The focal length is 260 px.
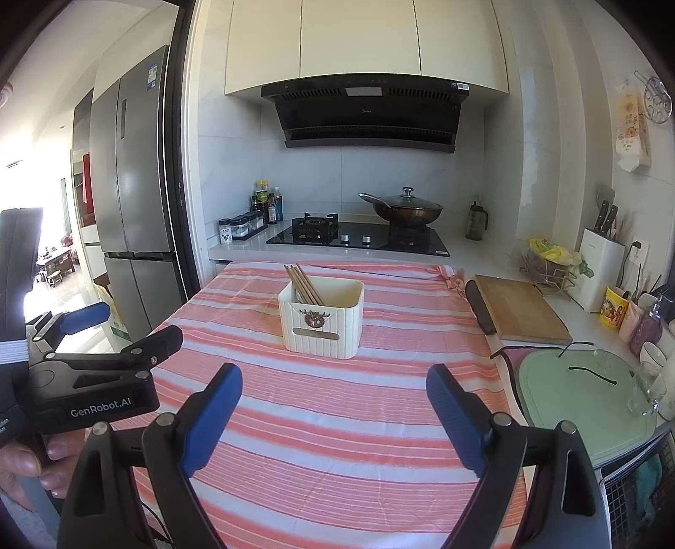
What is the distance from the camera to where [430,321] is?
0.630 metres

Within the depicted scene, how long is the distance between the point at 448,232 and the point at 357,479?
49.05 inches

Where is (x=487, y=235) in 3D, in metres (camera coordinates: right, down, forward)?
(0.747, -0.274, 1.080)

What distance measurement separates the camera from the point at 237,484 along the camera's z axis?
26.9 centimetres

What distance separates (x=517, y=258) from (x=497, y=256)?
12.4 cm

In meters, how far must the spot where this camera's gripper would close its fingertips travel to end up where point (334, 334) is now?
0.369

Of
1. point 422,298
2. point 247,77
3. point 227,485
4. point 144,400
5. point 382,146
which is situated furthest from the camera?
point 382,146

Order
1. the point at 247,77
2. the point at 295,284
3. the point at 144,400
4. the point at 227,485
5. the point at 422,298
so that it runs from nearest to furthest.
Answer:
the point at 144,400 < the point at 227,485 < the point at 295,284 < the point at 422,298 < the point at 247,77

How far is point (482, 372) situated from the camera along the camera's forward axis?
447 mm

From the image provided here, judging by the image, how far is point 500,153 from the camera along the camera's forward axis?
0.854 meters

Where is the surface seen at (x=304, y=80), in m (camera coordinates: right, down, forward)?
(-0.119, -0.877, 0.804)

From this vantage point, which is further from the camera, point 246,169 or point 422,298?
point 246,169

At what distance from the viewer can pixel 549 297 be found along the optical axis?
0.597 metres

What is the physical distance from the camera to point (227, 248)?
1030mm

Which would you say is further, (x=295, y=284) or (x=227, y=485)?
(x=295, y=284)

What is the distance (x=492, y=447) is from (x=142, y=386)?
147 millimetres

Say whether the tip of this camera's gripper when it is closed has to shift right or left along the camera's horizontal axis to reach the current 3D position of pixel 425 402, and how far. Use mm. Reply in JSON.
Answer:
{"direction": "right", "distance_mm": 162}

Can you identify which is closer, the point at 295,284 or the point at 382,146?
the point at 295,284

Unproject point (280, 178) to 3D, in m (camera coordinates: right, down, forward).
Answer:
(-0.303, -0.652, 1.376)

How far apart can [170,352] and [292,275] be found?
1.457ft

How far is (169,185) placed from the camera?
837 millimetres

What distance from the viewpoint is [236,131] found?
1.046 m

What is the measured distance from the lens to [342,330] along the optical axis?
48.7 cm

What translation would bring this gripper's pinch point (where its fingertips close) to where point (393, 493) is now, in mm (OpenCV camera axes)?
(80, 234, 135)

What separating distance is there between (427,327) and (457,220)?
0.923 metres

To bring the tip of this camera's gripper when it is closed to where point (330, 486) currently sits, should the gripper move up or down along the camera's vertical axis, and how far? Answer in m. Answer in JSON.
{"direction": "down", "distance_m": 0.227}

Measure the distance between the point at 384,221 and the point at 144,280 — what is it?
53.40 inches
